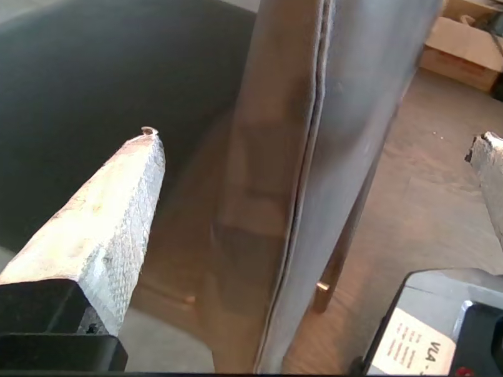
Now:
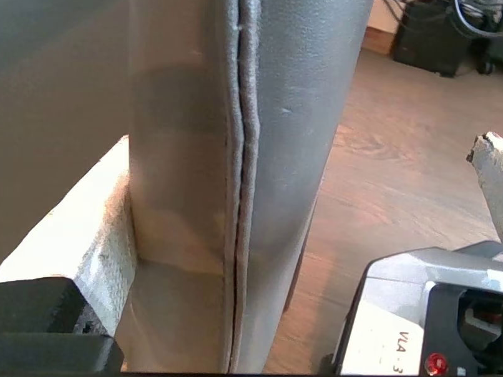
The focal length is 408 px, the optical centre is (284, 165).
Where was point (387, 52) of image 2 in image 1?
[488, 89]
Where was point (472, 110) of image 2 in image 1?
out of view
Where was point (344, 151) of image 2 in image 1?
[441, 188]
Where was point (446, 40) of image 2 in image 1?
out of view
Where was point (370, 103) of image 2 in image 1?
[468, 141]
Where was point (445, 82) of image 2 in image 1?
out of view
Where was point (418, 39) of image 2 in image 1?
out of view
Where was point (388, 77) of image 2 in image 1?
[487, 115]
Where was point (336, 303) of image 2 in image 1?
hidden
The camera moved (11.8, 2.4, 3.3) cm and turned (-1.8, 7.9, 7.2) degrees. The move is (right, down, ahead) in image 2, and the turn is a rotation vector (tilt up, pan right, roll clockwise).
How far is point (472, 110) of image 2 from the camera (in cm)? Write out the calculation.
Same point in image 1: out of view, so can't triangulate
Depth ≈ 156.0 cm
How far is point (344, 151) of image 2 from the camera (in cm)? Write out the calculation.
Same point in image 1: (441, 188)
Lens distortion: small
With the camera's turn undone = (441, 188) rotated by (1.8, -7.9, -7.2) degrees = (380, 159)
Shift in x = 380 − 344 = 36 px
Pixels from centre = 380 − 284 = 96 px
Depth = (focal length × move right − pixels from centre × move ahead) / shift = (408 × 11.8 − 96 × 3.3) / 36 = (4814.4 − 316.8) / 36 = 4497.6 / 36 = 124.9 cm
